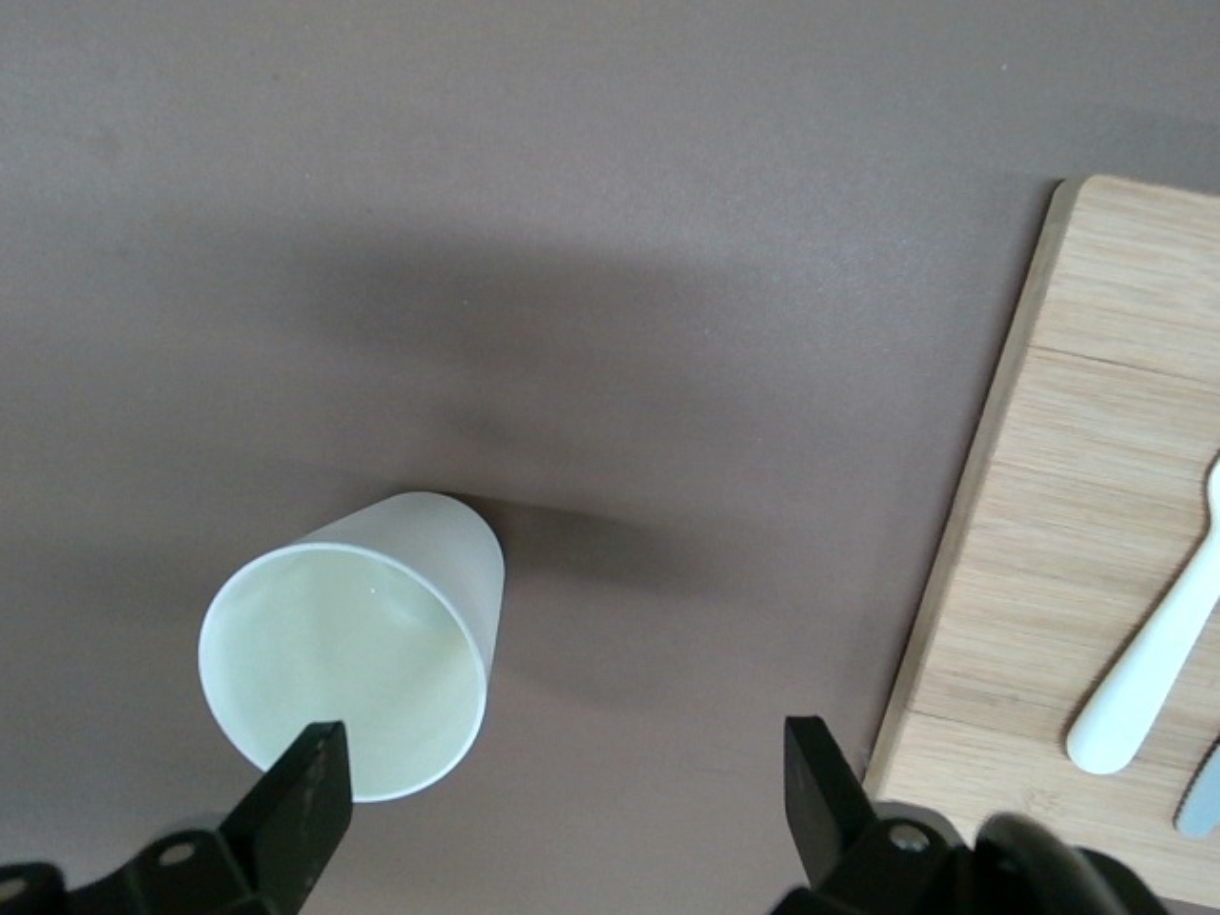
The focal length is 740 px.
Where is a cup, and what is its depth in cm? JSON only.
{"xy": [363, 624], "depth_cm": 25.6}
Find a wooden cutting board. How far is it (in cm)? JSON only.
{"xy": [1077, 519], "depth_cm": 23.7}
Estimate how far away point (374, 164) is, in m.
0.237
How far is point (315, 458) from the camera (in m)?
0.261
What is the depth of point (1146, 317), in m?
0.222
